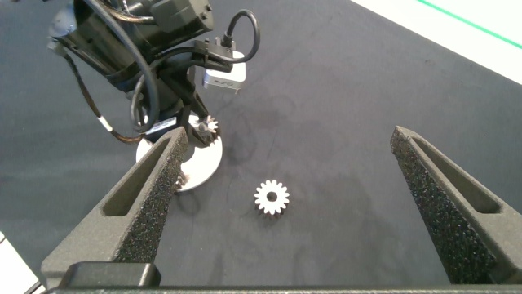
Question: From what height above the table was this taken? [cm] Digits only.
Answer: 39.7

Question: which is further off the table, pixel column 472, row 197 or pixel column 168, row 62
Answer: pixel column 472, row 197

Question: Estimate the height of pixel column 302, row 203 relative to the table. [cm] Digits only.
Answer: 0.0

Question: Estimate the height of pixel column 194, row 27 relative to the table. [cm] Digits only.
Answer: 23.3

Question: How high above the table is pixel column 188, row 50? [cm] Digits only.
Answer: 20.8

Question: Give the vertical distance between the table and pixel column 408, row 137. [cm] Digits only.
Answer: 30.1

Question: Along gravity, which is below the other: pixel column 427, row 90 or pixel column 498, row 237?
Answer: pixel column 427, row 90

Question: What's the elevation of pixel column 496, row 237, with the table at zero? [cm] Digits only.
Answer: 32.7

